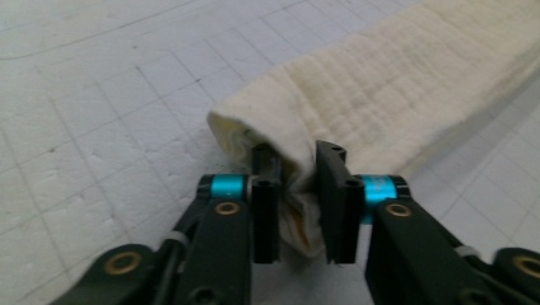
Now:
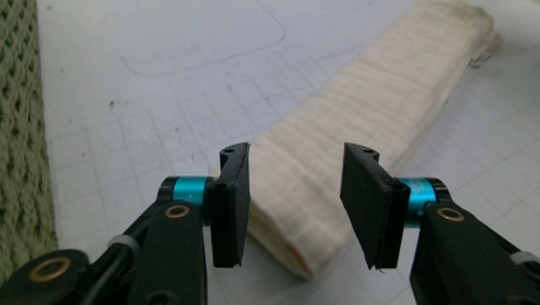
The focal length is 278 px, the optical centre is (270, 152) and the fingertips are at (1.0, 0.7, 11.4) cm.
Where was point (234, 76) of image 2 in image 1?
[146, 50]
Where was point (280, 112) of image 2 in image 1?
[219, 99]
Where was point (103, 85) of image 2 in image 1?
out of view
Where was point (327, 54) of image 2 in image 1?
[279, 5]
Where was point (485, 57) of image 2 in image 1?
out of view
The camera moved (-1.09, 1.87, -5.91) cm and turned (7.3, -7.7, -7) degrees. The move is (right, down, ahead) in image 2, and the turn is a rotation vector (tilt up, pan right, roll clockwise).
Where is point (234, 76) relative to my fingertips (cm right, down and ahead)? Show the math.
In image 1: (146, 50)
Lens distortion: small
Corrected for the turn = (146, 50) rotated by (-7.3, 7.7, 7) degrees = (202, 81)
Parallax in x = 202 − 234 = -32 px
Pixels from centre = 202 − 270 = -68 px
Depth = (focal length × move right − pixels from centre × move ahead) / parallax = (278 × (-1.09) − (-68) × (-5.91)) / (-32) = (-303.02 − 401.88) / (-32) = -704.9 / (-32) = 22.0 cm
Right of the camera = (x − centre x) × depth / focal length = (234 − 270) × 22.0 / 278 = -2.8 cm
Down from the camera = (y − centre y) × depth / focal length = (76 − 152) × 22.0 / 278 = -6.0 cm
Offset = (right, down, depth) − fingertips = (-2.8, -6.0, 22.0) − (1.0, 0.7, 11.4) = (-3.8, -6.7, 10.6) cm
Would the fingertips close on that exact spot? no
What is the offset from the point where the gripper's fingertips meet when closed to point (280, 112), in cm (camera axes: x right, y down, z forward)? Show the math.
In image 1: (219, 99)
Lens distortion: small
Corrected for the turn = (219, 99) rotated by (-7.3, 7.7, 7) degrees = (262, 132)
Parallax in y = 132 − 112 = 20 px
Pixels from centre = 132 − 152 = -20 px
Depth = (focal length × move down − pixels from centre × move ahead) / parallax = (278 × 1.87 − (-20) × (-5.91)) / 20 = (519.86 − 118.2) / 20 = 401.66 / 20 = 20.1 cm
Right of the camera = (x − centre x) × depth / focal length = (280 − 270) × 20.1 / 278 = 0.7 cm
Down from the camera = (y − centre y) × depth / focal length = (112 − 152) × 20.1 / 278 = -2.9 cm
Offset = (right, down, depth) − fingertips = (0.7, -2.9, 20.1) − (1.0, 0.7, 11.4) = (-0.3, -3.6, 8.7) cm
Would the fingertips close on that exact spot? no
